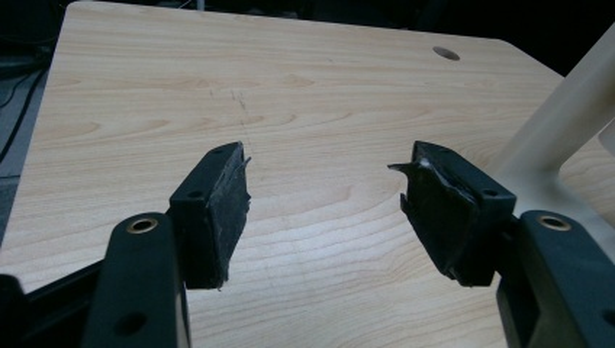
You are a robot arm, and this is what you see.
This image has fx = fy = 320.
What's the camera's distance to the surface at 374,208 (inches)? 9.9
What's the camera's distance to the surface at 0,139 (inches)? 38.1
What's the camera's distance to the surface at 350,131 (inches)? 12.5
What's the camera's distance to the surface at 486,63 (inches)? 22.0
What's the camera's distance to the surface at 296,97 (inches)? 13.3
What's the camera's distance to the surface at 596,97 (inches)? 8.8
